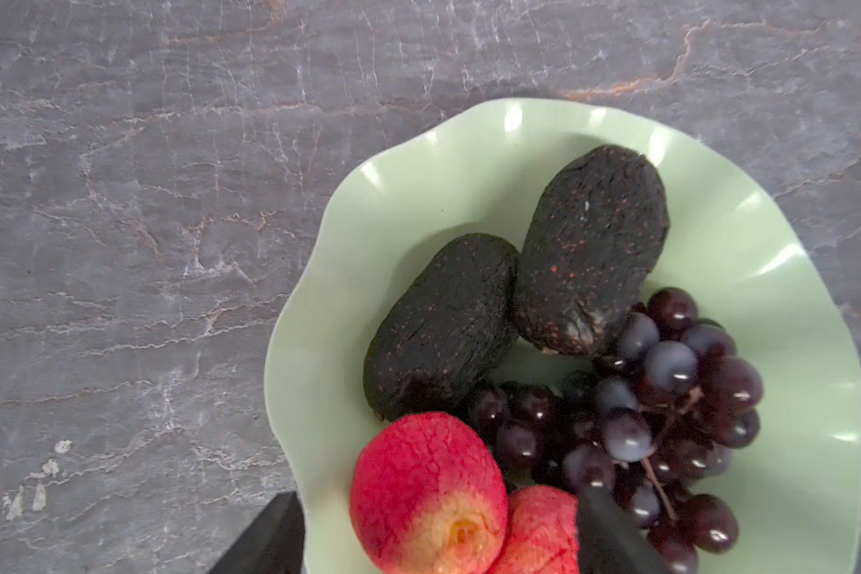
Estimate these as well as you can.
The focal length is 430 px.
Is the blackish-green oval avocado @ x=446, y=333 less wide than 2.9 in? (Y/N)
Answer: Y.
In this photo, which way must the fruit bowl @ x=468, y=175 travel vertically to reach the blackish-green oval avocado: up or down?
Answer: Down.
